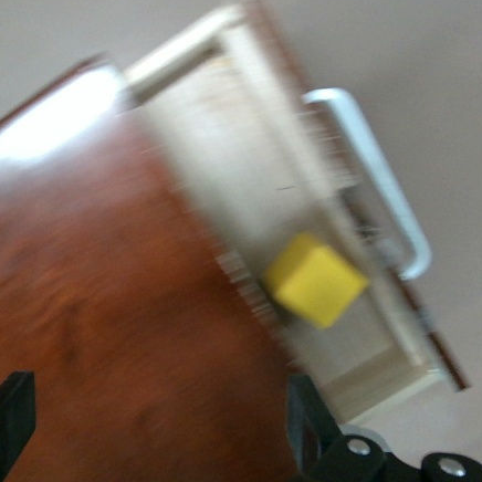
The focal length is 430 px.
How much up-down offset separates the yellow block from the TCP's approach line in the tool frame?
0.7 cm up
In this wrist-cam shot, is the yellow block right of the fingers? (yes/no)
yes
